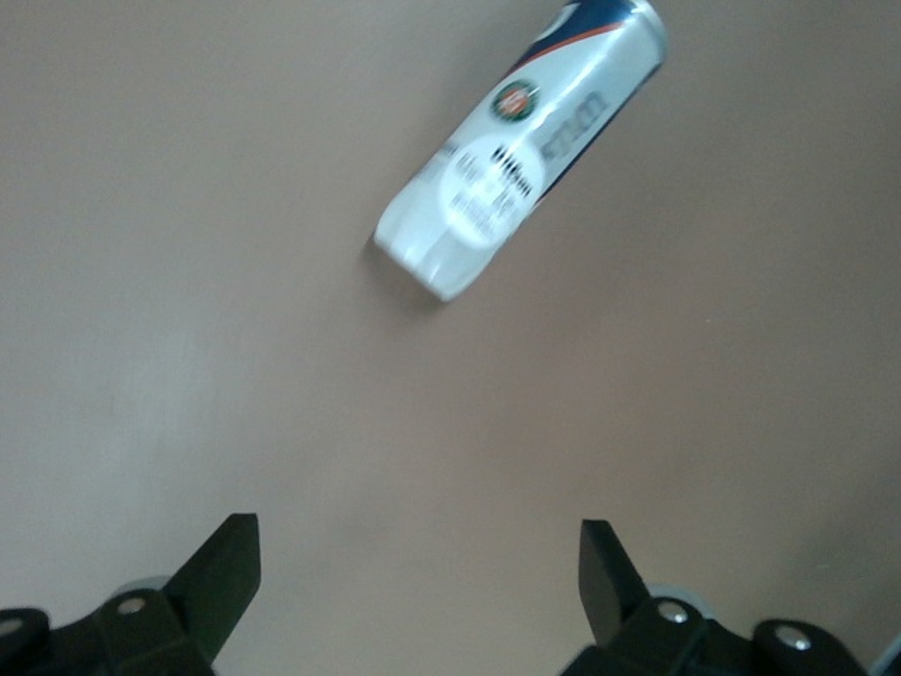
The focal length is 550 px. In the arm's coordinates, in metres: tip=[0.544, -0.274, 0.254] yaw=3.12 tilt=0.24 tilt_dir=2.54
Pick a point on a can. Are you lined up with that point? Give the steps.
Can: pixel (517, 144)
Where the gripper would land: (371, 353)
Gap right in the image ≈ 0.091 m
Gap up in the image ≈ 0.142 m
Image right, in the arm's axes = (cos(yaw), sin(yaw)) = (cos(3.12), sin(3.12)) = (-1.000, 0.022)
Image up, in the arm's axes = (-sin(yaw), cos(yaw)) = (-0.022, -1.000)
Move = gap right × image right + gap up × image up = 0.091 × (-1.000, 0.022) + 0.142 × (-0.022, -1.000) = (-0.094, -0.140) m
Goal = tip + move = (0.544, -0.274) + (-0.094, -0.140) = (0.450, -0.414) m
Length of the move = √((-0.094)² + (-0.140)²) = 0.169 m
Lined up (within 0.02 m)? 0.169 ≥ 0.02, so no
